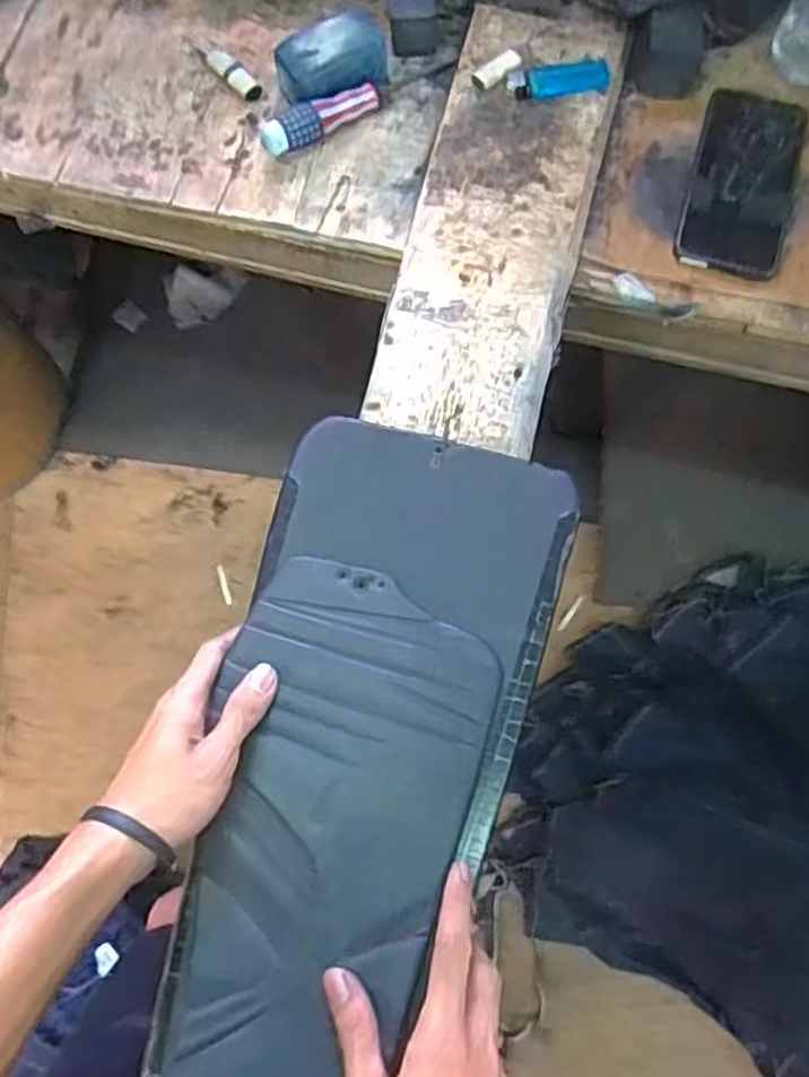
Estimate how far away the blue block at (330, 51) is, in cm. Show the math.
Endpoints: (274, 66), (386, 41)
Real size ≈ 9.3 cm
Size in pixels = sqrt((386 - 274)^2 + (66 - 41)^2) = 115 px
Focal length ≈ 820 px
Depth = focal length * real size / size in pixels = 820 * 9.3 / 115 = 66.3 cm
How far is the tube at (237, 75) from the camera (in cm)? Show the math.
Endpoints: (210, 50), (258, 100)
Real size ≈ 5.8 cm
Size in pixels = sqrt((258 - 210)^2 + (100 - 50)^2) = 69 px
Depth = focal length * real size / size in pixels = 820 * 5.8 / 69 = 68.9 cm
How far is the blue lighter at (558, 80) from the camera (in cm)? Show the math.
Endpoints: (506, 87), (610, 73)
Real size ≈ 8.4 cm
Size in pixels = sqrt((610 - 506)^2 + (87 - 73)^2) = 105 px
Depth = focal length * real size / size in pixels = 820 * 8.4 / 105 = 65.6 cm
